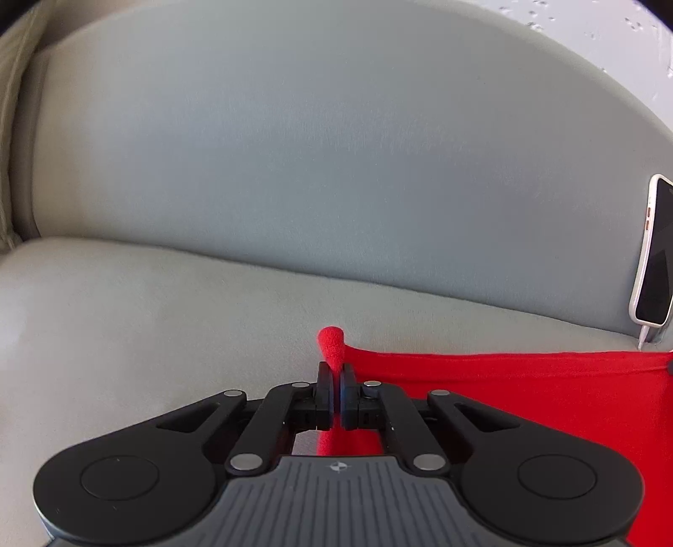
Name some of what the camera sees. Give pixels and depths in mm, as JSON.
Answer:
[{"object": "sofa seat", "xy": [147, 320], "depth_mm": 208}]

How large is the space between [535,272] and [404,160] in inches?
6.48

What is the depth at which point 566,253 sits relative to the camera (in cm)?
24.8

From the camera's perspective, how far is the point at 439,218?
254mm

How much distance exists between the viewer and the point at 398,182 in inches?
9.70

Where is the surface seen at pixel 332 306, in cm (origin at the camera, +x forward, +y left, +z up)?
(24.6, 0.6, -0.9)

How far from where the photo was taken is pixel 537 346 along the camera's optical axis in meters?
0.242

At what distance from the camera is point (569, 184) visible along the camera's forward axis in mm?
224

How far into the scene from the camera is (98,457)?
4.9 centimetres

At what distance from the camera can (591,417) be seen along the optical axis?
17.8 centimetres

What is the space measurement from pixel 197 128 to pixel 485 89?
0.261 metres

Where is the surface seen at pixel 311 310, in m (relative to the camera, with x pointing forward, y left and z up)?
(0.240, 0.023, -0.012)

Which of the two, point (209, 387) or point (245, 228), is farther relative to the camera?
point (245, 228)

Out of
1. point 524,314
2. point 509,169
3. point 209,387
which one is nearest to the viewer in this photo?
point 209,387

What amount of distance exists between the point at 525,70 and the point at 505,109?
0.053 m

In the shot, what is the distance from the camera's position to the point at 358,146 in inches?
9.37

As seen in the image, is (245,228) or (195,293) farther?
(245,228)

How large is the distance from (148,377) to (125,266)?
127mm
